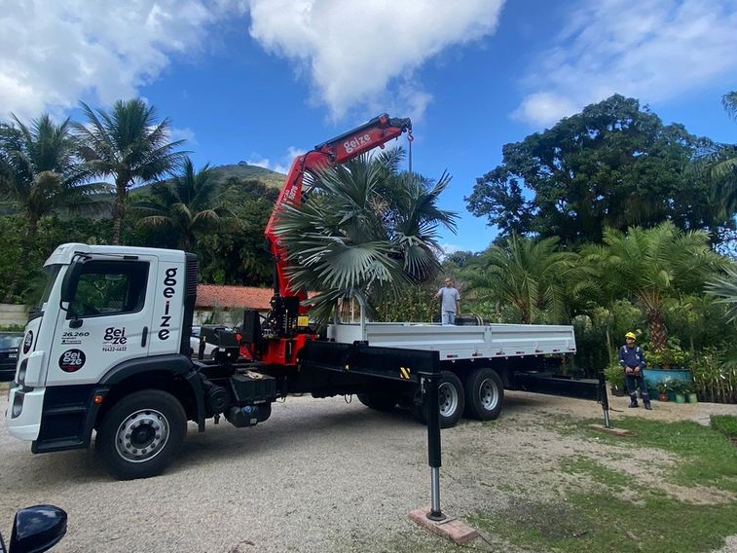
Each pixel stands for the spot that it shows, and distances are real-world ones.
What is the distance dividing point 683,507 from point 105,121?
2726cm

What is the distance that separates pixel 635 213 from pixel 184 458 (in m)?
24.5

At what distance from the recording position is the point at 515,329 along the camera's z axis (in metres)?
9.91

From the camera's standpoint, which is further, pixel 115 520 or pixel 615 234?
pixel 615 234

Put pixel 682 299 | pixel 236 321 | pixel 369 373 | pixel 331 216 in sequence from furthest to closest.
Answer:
pixel 236 321 → pixel 682 299 → pixel 331 216 → pixel 369 373

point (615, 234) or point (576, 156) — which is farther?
point (576, 156)

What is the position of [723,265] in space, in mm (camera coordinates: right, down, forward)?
(8842, -279, 11841)

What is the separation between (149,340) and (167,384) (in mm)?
686

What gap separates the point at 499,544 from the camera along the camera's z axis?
159 inches

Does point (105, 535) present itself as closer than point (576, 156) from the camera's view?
Yes

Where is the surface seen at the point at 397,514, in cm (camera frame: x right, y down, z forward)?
(28, 232, 463)

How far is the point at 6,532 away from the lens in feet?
13.7

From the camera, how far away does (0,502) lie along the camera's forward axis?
489cm

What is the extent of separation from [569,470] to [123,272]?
622 cm

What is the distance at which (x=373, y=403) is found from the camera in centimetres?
999

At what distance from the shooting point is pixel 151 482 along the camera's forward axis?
18.1 ft

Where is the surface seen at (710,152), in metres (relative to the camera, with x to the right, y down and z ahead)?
(11.05, -4.02, 15.39)

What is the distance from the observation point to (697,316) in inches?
527

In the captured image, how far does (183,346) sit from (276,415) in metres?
3.68

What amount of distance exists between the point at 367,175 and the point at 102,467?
5.89 m

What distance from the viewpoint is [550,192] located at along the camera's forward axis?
84.8ft

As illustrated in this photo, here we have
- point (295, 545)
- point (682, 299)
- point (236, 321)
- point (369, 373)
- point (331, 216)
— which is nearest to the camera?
point (295, 545)

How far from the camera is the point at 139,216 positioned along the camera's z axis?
2835cm
